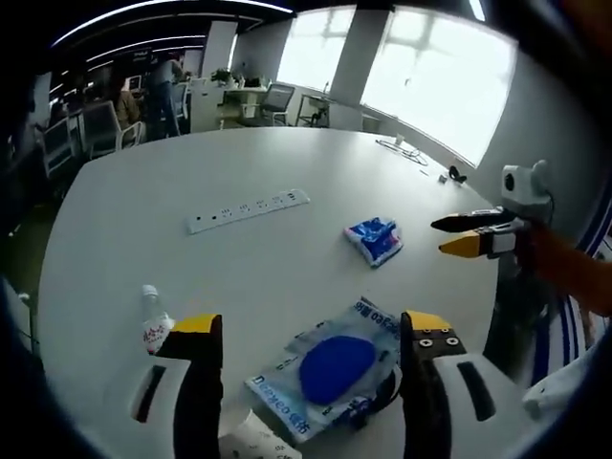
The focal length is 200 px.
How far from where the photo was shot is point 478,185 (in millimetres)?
1525

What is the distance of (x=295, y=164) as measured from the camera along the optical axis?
631mm

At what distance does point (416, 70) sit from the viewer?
63.33 inches

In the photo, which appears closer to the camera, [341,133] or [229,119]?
[341,133]

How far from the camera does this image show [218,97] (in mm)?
2214

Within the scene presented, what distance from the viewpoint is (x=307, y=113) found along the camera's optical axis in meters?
2.80

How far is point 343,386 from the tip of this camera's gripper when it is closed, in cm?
15.7

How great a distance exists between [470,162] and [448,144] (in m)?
0.33

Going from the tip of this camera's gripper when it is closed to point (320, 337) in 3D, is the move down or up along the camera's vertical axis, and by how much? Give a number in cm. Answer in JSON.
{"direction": "down", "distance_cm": 9.5}

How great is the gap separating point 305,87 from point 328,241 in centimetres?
357.0

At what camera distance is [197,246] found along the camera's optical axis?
1.029ft

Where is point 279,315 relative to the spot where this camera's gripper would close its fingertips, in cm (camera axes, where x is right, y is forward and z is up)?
(-4.3, 14.3, -7.4)

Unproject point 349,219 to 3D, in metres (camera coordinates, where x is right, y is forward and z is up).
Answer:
(0.091, 0.480, 0.020)

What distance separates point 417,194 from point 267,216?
623 millimetres

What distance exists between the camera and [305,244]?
1.261ft

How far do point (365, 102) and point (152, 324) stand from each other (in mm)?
2977

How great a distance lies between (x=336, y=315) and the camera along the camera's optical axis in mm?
288

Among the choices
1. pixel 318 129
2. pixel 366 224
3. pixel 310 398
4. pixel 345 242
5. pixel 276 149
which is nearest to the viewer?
pixel 310 398

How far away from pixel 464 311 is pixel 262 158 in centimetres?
72.2

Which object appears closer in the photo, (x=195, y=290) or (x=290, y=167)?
(x=195, y=290)

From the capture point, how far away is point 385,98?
2083mm

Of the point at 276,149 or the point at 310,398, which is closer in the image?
the point at 310,398

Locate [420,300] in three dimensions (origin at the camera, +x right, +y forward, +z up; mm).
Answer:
(217, 343, -145)

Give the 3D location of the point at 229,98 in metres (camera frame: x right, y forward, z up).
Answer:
(-2.078, 4.005, 3.238)

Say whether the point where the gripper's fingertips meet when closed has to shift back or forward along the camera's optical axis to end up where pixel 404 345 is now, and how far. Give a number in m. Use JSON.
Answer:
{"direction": "back", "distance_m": 0.040}

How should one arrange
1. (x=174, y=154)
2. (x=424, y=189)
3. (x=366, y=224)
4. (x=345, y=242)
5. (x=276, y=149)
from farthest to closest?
1. (x=424, y=189)
2. (x=276, y=149)
3. (x=174, y=154)
4. (x=366, y=224)
5. (x=345, y=242)

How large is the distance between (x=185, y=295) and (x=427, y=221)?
0.68 m
